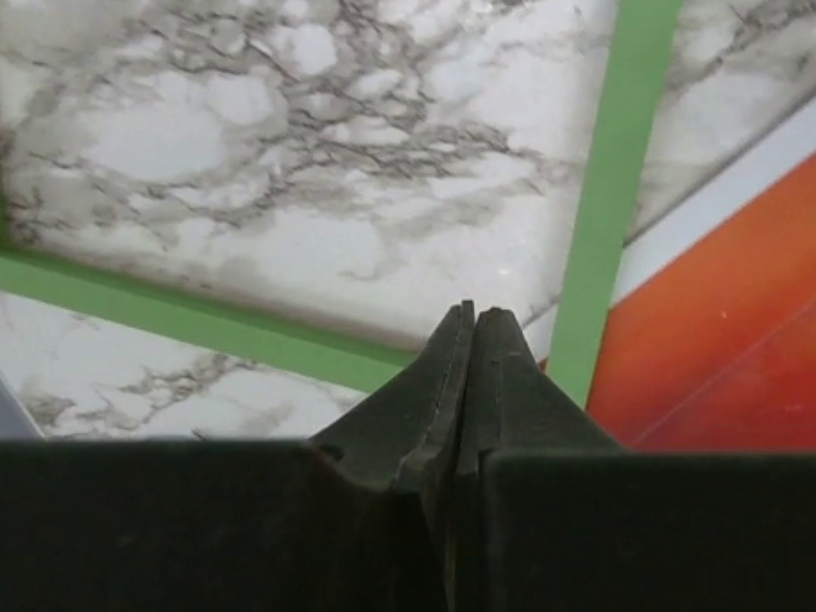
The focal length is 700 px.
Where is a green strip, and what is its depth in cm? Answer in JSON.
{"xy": [625, 115], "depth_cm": 27.5}
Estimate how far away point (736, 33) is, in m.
0.260
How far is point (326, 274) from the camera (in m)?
0.344
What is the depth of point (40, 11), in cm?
32.2
